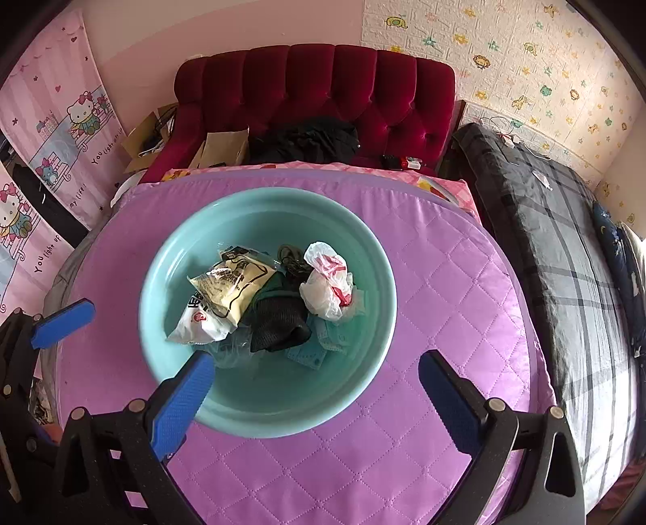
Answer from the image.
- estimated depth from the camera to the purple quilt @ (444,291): 32 centimeters
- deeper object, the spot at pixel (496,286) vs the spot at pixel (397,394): the spot at pixel (496,286)
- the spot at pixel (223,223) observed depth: 29 centimeters
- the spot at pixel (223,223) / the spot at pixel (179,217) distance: 16 centimeters
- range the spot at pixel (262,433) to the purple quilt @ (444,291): 29 centimeters
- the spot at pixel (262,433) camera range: 17 centimeters
